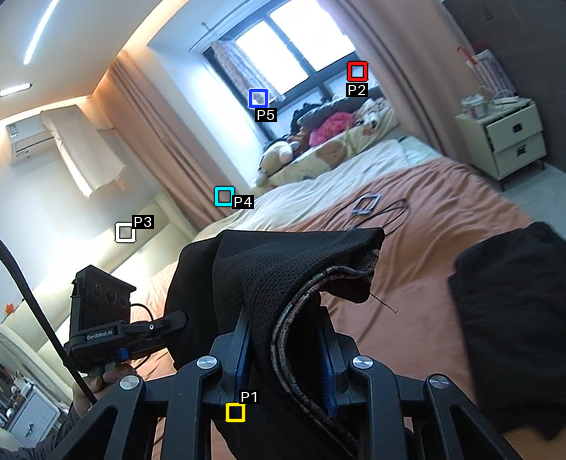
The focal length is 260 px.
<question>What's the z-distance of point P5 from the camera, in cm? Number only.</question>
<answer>202</answer>
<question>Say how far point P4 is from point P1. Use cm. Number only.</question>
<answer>203</answer>
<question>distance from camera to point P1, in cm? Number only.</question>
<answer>6</answer>
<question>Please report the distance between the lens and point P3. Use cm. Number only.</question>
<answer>173</answer>
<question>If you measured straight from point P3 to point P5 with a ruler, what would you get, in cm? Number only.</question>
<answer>146</answer>
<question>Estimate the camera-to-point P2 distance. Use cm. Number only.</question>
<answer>208</answer>
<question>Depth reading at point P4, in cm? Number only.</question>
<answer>202</answer>
